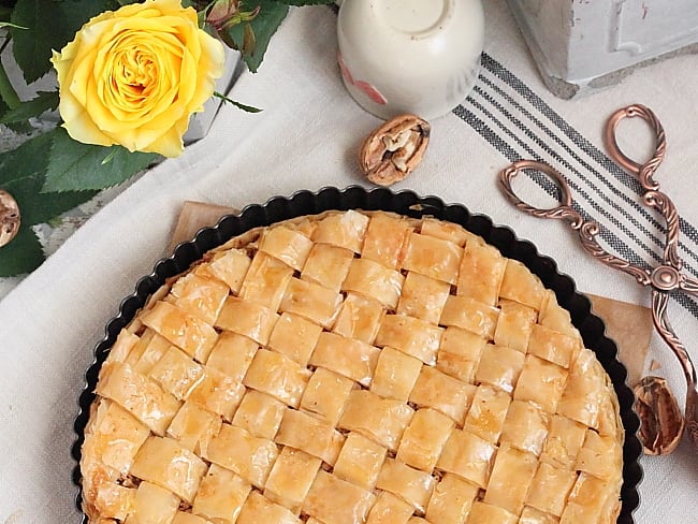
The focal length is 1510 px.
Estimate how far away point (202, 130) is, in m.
0.767
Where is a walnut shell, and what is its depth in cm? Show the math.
Position in the image: (657, 416)
Edge pixels: (650, 377), (665, 454)
Apparent size = sqrt((665 - 650)**2 + (454 - 377)**2) = 78 px
Physical size ~ 3.7 cm
Distance = focal length * physical size / apparent size = 1510 * 3.7 / 78 = 71.6 cm
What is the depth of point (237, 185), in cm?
76.9
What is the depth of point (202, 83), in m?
0.607
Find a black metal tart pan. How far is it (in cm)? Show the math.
Position in the image: (402, 207)
Edge pixels: (140, 280), (604, 328)
Apparent size = sqrt((604 - 140)**2 + (328 - 280)**2) = 466 px
Physical size ~ 22.3 cm
Distance = focal length * physical size / apparent size = 1510 * 22.3 / 466 = 72.3 cm
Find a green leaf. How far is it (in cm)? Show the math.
Position in the image: (90, 164)
Edge pixels: (48, 165), (160, 157)
Apparent size = sqrt((160 - 48)**2 + (165 - 157)**2) = 112 px
Physical size ~ 4.9 cm
Distance = focal length * physical size / apparent size = 1510 * 4.9 / 112 = 66.1 cm
